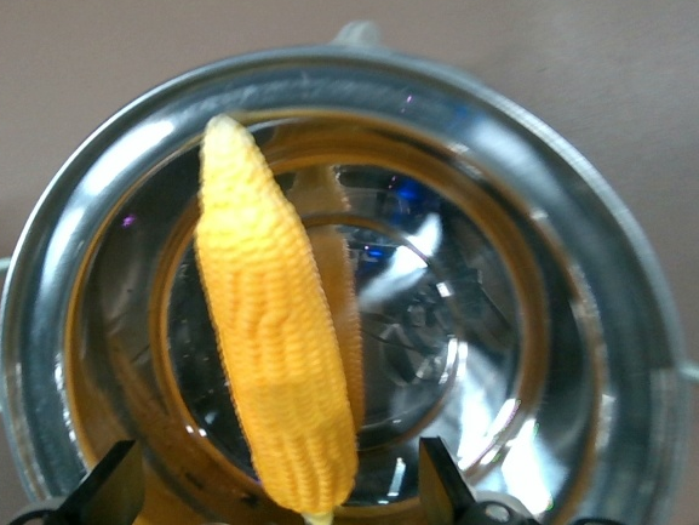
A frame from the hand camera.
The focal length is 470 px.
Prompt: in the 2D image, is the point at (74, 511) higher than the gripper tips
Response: no

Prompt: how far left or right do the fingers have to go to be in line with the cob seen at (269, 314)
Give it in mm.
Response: 4 left

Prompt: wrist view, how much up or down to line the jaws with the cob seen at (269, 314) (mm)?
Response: 46 up

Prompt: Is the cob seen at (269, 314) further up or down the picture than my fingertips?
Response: up

